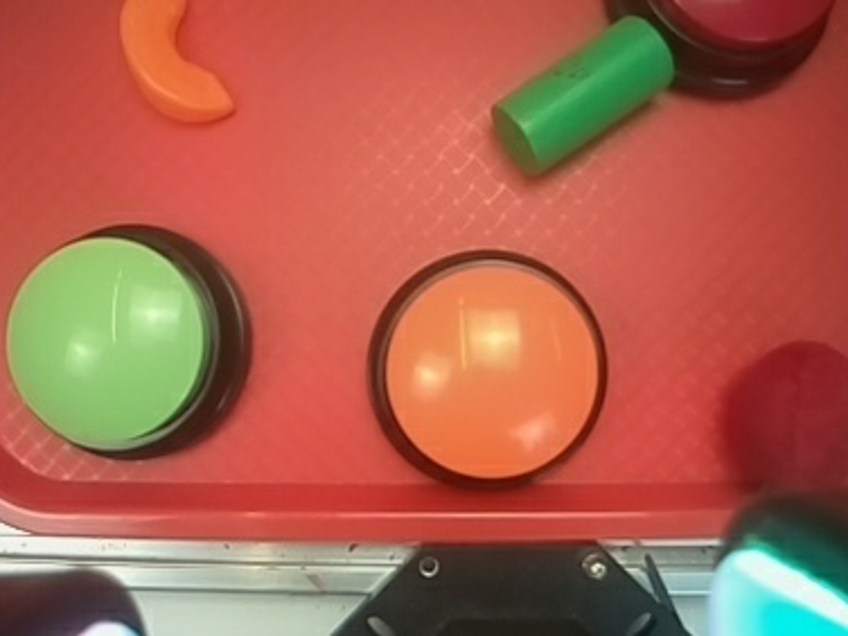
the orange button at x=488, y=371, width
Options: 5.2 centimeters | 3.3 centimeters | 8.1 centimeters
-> 8.1 centimeters
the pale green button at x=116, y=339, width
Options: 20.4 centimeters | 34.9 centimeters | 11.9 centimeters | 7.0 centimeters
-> 7.0 centimeters
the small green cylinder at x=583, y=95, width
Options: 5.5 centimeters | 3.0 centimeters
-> 3.0 centimeters
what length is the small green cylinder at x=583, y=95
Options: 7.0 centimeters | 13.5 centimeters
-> 7.0 centimeters
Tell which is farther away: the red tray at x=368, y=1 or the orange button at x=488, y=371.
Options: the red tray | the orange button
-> the red tray
